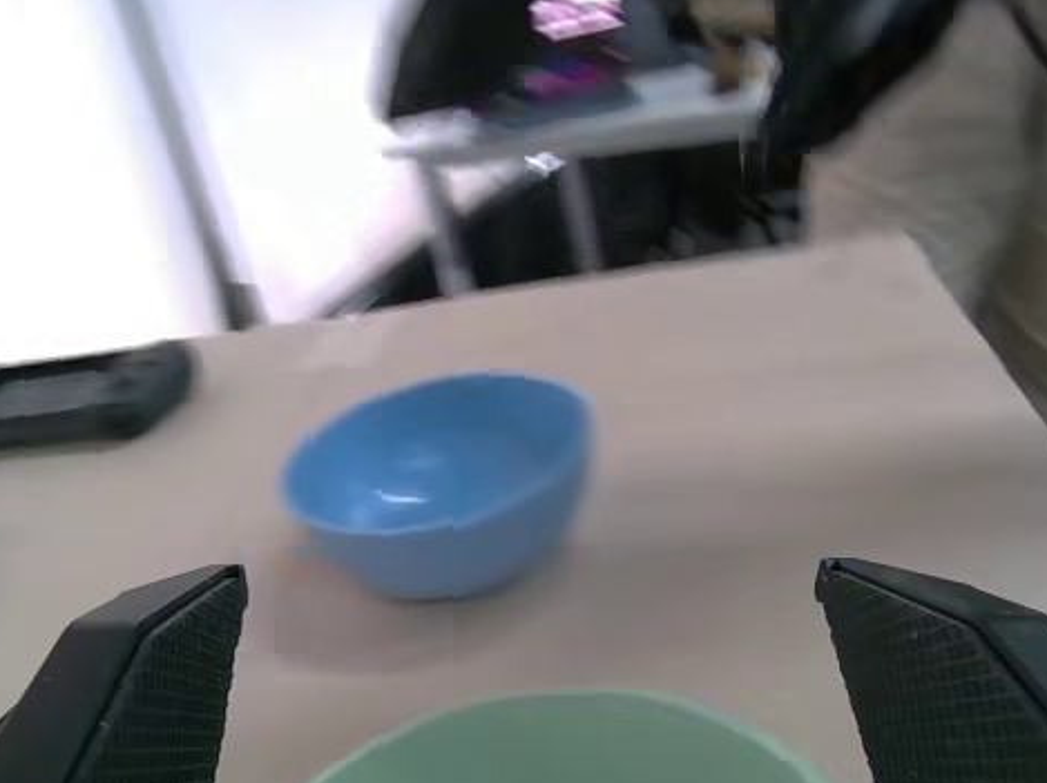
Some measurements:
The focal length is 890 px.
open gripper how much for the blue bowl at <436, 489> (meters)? Around 0.119 meters
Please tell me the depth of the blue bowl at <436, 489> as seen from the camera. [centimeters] Around 42.7 centimeters
